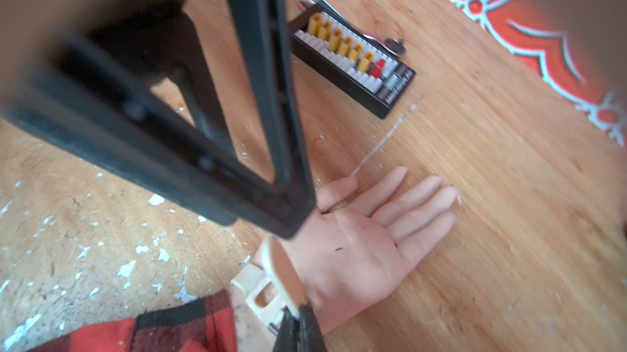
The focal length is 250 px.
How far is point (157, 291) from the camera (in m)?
0.170
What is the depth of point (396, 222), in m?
0.190
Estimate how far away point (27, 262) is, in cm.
16.3
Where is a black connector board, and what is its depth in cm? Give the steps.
Pixel: (364, 71)
Endpoints: (295, 18), (400, 96)
Size in the image = √((400 - 295)² + (96 - 18)²) = 131 px
Actual size ≈ 14.2 cm
Depth = focal length × actual size / size in the image = 250 × 14.2 / 131 = 27.1 cm
